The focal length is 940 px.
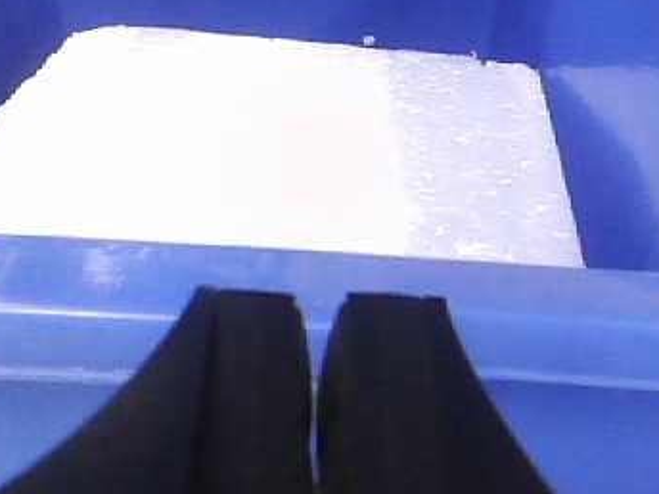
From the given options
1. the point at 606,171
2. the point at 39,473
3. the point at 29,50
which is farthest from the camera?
the point at 29,50

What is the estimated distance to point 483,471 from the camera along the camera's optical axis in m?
0.088

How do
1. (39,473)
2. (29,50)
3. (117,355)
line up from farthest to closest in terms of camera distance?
(29,50), (117,355), (39,473)

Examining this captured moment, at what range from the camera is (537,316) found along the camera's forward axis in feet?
0.555

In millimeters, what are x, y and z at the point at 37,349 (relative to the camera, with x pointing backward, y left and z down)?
(-161, 49, 17)

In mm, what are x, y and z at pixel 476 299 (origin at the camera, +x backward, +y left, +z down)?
(-166, -25, 9)

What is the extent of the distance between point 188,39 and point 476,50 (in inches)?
7.23

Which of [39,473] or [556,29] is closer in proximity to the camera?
[39,473]

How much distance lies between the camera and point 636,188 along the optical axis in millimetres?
346

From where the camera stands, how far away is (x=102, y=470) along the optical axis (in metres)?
0.080

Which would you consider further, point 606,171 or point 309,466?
point 606,171

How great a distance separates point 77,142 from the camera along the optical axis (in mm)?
442

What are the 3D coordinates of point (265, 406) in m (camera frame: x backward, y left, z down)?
(-0.096, 0.006, 0.016)

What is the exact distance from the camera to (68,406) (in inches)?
6.95

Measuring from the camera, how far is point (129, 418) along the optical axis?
0.089 metres

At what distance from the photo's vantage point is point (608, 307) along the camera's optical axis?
0.168 m

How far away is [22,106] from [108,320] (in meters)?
0.361

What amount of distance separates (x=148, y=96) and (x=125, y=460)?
17.44 inches

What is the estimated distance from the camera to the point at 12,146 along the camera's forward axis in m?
0.446

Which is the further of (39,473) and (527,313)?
(527,313)

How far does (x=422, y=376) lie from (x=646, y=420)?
106 mm

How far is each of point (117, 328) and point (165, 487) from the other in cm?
8.3

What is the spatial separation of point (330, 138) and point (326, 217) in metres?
0.091
